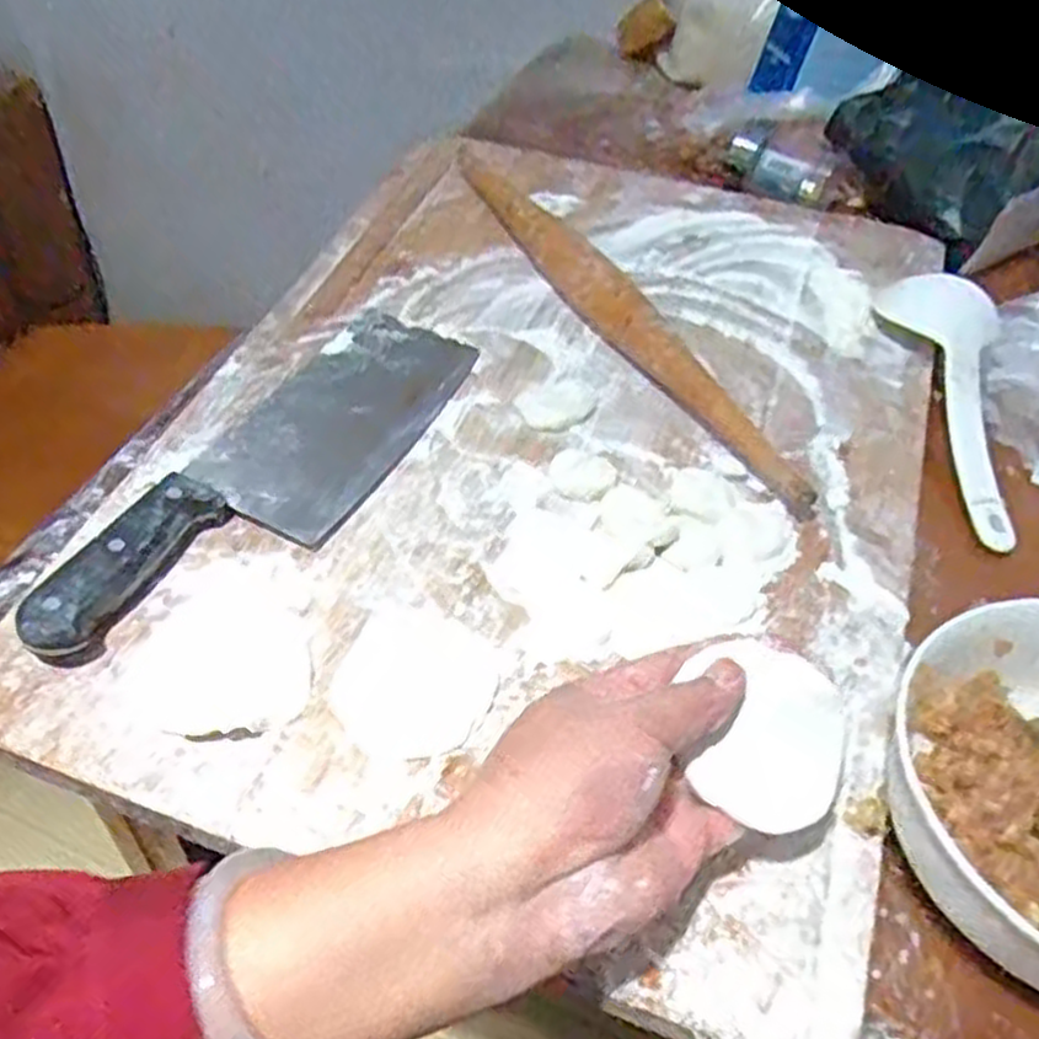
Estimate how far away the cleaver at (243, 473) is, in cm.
48.0
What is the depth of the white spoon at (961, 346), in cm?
54.3
